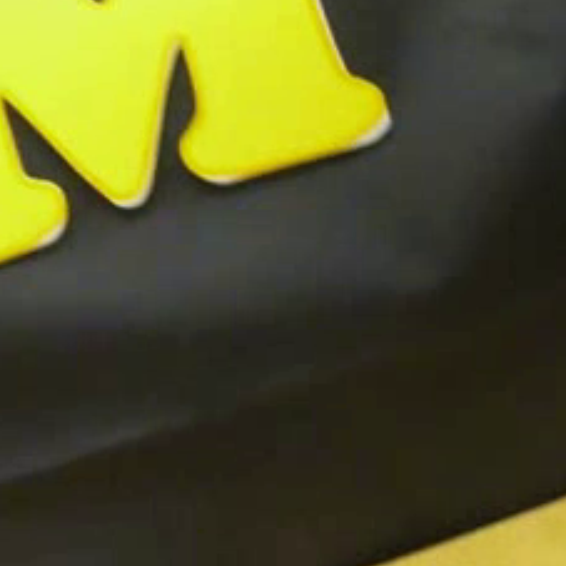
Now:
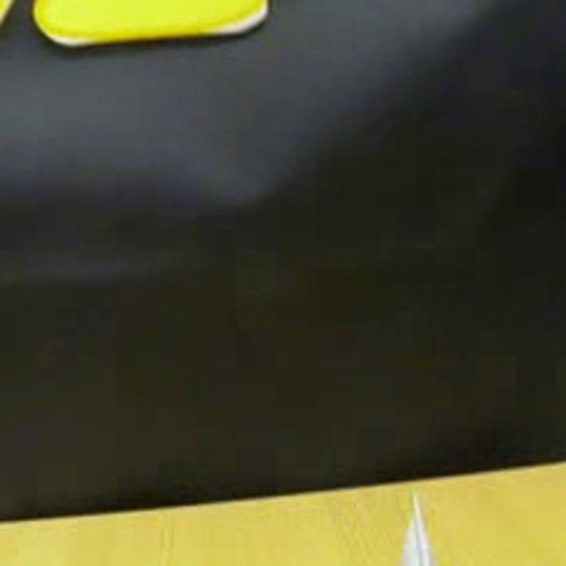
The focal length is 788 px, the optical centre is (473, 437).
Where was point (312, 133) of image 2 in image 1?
[463, 215]
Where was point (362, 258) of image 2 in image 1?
[531, 308]
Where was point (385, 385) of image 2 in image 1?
out of view
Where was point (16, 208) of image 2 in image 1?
[232, 330]
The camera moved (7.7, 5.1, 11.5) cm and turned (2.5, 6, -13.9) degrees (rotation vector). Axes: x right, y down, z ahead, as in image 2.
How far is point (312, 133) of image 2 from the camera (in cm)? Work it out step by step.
In image 1: (463, 215)
Lens distortion: too large to triangulate
Estimated depth ≈ 45.5 cm
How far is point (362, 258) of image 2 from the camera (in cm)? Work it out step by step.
In image 1: (531, 308)
Lens distortion: too large to triangulate
Estimated depth ≈ 49.6 cm
